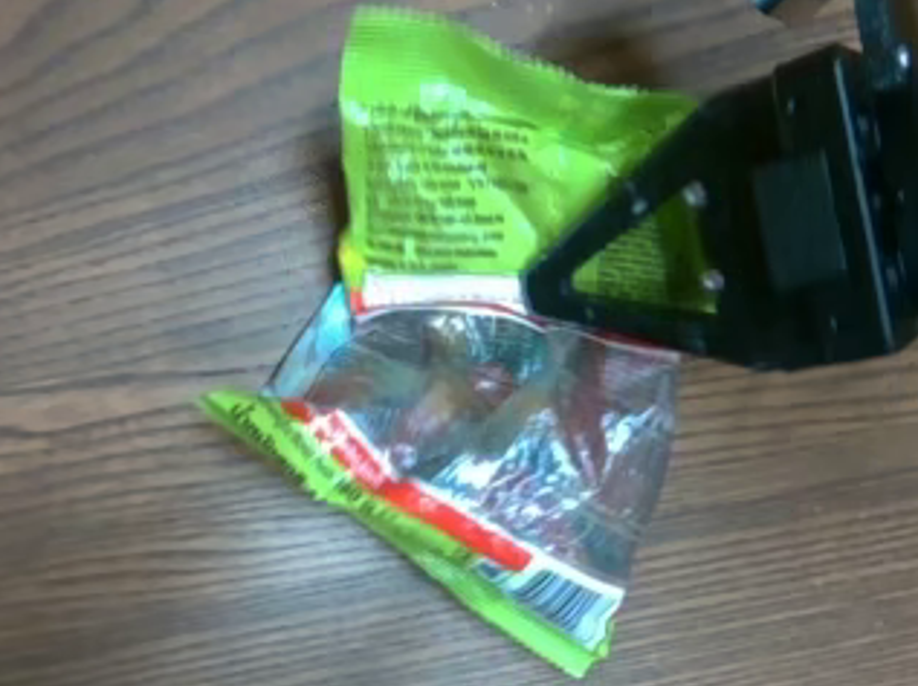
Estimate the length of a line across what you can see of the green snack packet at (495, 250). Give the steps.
True span ≈ 13.6 cm
Edges: (399, 548), (555, 69)
Span in the image = √((555 − 399)² + (548 − 69)²) = 504 px
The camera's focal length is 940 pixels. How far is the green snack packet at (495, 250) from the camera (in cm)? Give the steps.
Distance from the camera = focal length × true span ÷ span in the image = 940 × 13.6 ÷ 504 = 25.4 cm
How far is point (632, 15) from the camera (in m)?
0.31
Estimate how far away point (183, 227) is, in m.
0.28
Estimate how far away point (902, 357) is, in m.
0.33
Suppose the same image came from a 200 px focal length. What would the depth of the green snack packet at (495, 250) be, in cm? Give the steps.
Distance from the camera = focal length × true span ÷ span in the image = 200 × 13.6 ÷ 504 = 5.4 cm
